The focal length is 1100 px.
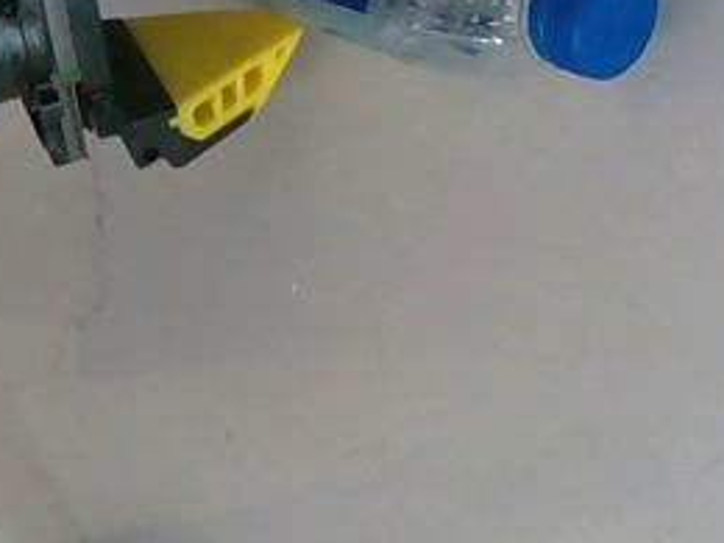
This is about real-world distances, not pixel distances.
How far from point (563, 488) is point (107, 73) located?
0.184 m

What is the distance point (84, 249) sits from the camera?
56.3cm

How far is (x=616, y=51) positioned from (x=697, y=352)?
0.271 feet

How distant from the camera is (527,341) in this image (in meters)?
0.338

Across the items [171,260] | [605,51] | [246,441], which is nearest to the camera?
[605,51]

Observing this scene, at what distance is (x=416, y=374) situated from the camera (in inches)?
14.79

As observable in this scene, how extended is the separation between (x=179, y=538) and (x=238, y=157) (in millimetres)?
176

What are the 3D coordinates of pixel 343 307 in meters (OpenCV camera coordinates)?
(-0.007, 0.013, 0.405)

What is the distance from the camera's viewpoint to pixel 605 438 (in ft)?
1.040

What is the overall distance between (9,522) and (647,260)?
46.6cm

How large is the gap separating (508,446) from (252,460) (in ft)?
0.464

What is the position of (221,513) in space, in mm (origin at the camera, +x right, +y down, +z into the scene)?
(-60, 103, 471)

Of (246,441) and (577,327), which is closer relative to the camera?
(577,327)

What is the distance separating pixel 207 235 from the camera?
1.555 ft

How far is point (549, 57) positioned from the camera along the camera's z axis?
285 mm

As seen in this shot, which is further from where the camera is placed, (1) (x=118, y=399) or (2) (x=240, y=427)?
(1) (x=118, y=399)

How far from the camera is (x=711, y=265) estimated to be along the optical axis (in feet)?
0.950

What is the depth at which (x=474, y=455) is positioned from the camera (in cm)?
35.6

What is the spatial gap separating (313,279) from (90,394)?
0.195m

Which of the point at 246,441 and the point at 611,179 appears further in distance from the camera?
the point at 246,441

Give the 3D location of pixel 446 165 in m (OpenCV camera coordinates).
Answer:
(0.028, -0.035, 0.363)

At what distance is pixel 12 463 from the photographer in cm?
63.6

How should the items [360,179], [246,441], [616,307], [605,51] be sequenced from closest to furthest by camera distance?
[605,51] → [616,307] → [360,179] → [246,441]
